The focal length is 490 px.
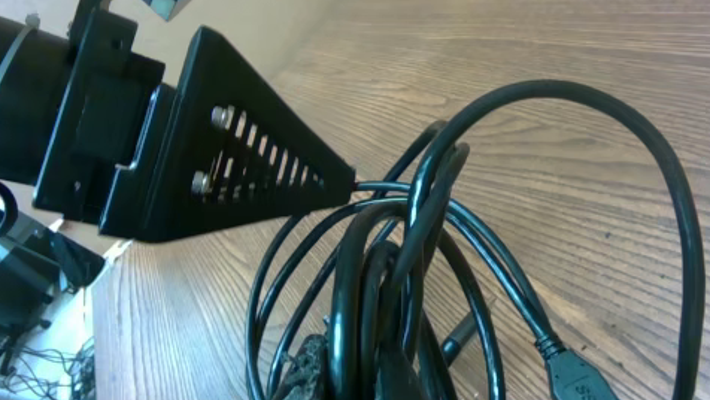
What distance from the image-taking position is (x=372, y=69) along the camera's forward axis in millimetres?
675

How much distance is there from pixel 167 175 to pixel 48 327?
3.856 metres

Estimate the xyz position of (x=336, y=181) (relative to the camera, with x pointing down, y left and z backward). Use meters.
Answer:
(-0.007, 0.007, -0.183)

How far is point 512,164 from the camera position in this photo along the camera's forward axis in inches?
16.02

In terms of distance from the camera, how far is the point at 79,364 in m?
2.658

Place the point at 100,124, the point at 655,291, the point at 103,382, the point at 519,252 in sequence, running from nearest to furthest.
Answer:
the point at 100,124 → the point at 655,291 → the point at 519,252 → the point at 103,382

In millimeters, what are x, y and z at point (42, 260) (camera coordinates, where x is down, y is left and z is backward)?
(423, 2197, -3455)

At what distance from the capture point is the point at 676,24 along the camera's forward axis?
38.0cm

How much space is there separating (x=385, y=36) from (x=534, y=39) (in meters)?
0.275

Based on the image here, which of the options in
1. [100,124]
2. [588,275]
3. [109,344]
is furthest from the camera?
[109,344]

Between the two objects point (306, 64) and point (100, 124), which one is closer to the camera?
point (100, 124)

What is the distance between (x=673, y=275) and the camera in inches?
11.01

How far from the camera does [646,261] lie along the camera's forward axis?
0.293 m

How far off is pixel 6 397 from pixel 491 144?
2.849 m

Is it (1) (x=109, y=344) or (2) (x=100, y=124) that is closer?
(2) (x=100, y=124)

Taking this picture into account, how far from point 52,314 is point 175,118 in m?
3.956

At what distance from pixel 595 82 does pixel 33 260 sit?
392.1cm

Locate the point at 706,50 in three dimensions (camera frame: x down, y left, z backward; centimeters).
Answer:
(-11.2, -26.4, -34.9)

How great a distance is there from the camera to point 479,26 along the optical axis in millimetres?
564

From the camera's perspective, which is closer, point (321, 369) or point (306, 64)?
point (321, 369)

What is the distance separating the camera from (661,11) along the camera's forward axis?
0.397m

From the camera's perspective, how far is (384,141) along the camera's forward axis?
1.809 feet

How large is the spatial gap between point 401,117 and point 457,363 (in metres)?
0.304
